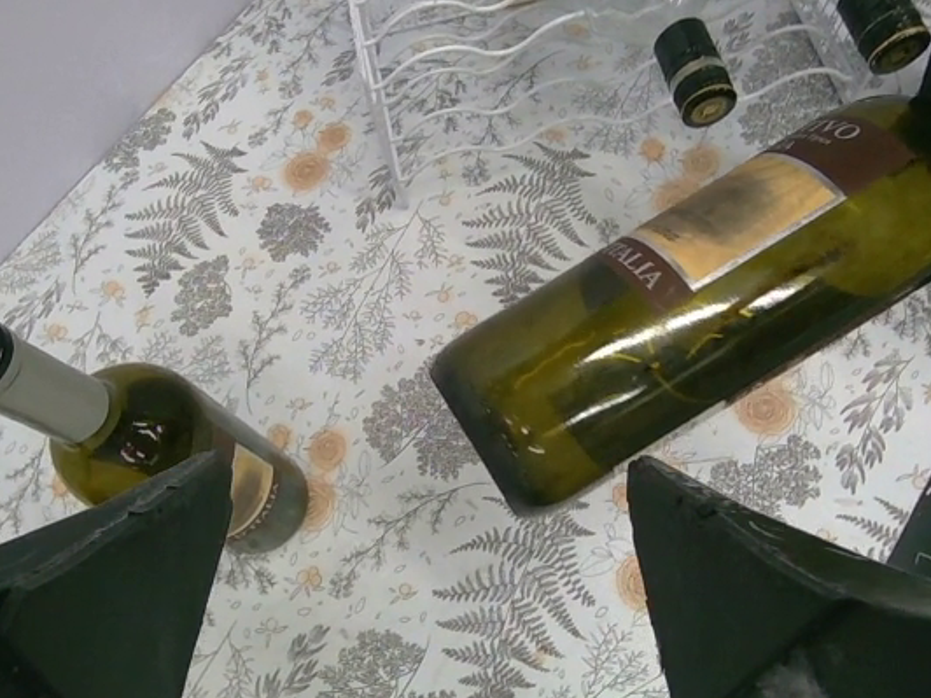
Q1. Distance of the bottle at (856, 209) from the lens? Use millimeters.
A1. around 221 mm

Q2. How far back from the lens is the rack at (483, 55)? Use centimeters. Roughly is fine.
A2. around 60 cm

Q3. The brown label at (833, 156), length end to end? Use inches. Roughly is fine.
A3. around 4 in

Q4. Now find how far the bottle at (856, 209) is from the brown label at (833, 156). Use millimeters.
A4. around 20 mm

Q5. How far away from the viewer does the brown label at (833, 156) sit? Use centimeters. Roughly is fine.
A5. around 23 cm

